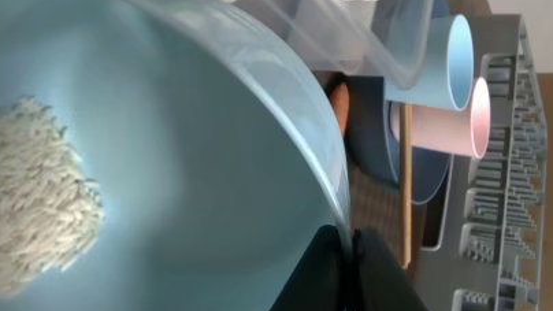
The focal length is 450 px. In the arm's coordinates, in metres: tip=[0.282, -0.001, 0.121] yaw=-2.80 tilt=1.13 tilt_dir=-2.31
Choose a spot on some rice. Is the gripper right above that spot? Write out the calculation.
Rice: pixel (0, 199)
Going straight down, the gripper lands at: (73, 192)
Offset right in the image ≈ -0.016 m
Offset up in the image ≈ 0.000 m
Image right, in the arm's axes = (cos(yaw), sin(yaw)) = (cos(-2.80), sin(-2.80)) = (-0.942, -0.335)
Image up, in the arm's axes = (-sin(yaw), cos(yaw)) = (0.335, -0.942)
Move = offset right · image right + offset up · image up = -0.016 · (-0.942, -0.335) + 0.000 · (0.335, -0.942) = (0.015, 0.005) m
New position = tip + move = (0.282, -0.001) + (0.015, 0.005) = (0.297, 0.004) m
Length of the move = √(0.015² + 0.005²) = 0.016 m
Lined up (within 0.02 m)? 0.016 < 0.02, so yes
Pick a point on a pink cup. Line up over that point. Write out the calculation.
Pink cup: pixel (451, 132)
Going straight down, the gripper lands at: (73, 192)
Offset right in the image ≈ 0.309 m
Offset up in the image ≈ -0.006 m (as if seen from straight overhead; perspective puts the point's pixel above the landing spot)
Image right, in the arm's axes = (cos(yaw), sin(yaw)) = (cos(-2.80), sin(-2.80)) = (-0.942, -0.335)
Image up, in the arm's axes = (-sin(yaw), cos(yaw)) = (0.335, -0.942)
Move = offset right · image right + offset up · image up = 0.309 · (-0.942, -0.335) + (-0.006) · (0.335, -0.942) = (-0.293, -0.098) m
New position = tip + move = (0.282, -0.001) + (-0.293, -0.098) = (-0.011, -0.099) m
Length of the move = √((-0.293)² + (-0.098)²) = 0.309 m
Lined up already (within 0.02 m)? 0.309 ≥ 0.02, so no
